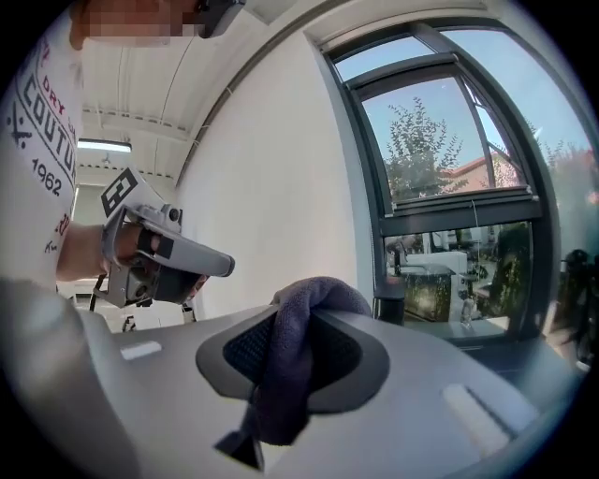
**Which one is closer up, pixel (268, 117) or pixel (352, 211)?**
pixel (352, 211)

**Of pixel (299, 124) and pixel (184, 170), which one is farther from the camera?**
pixel (184, 170)

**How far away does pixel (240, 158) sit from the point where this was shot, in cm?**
72.9 centimeters

